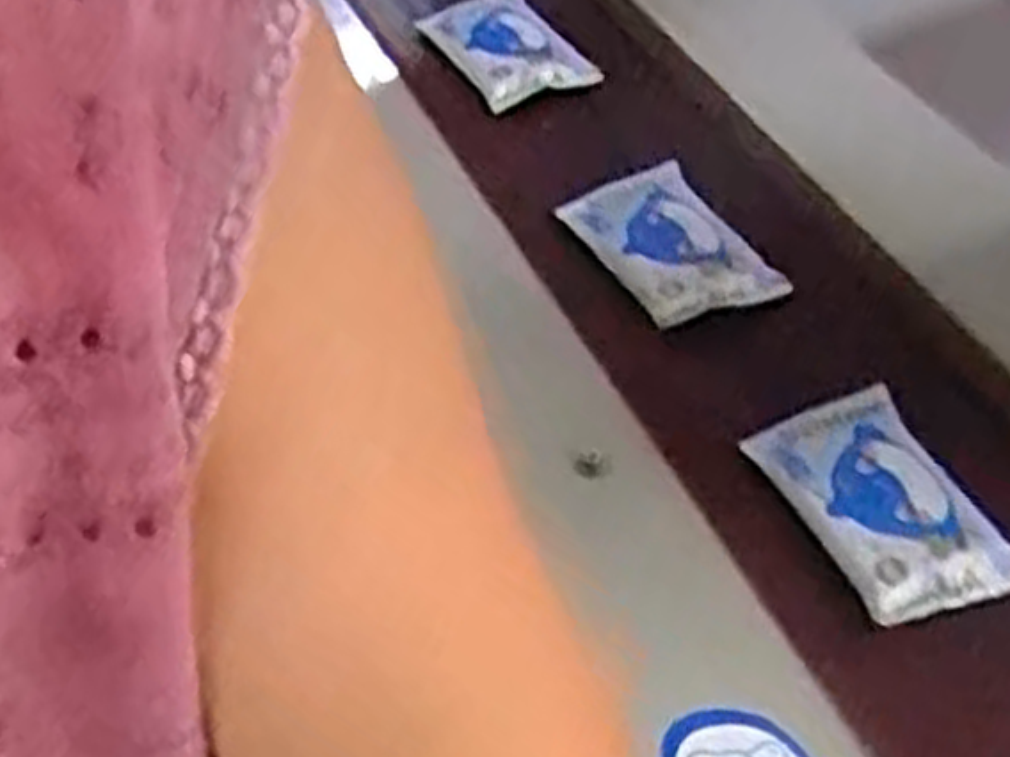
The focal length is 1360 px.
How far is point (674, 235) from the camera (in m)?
0.837
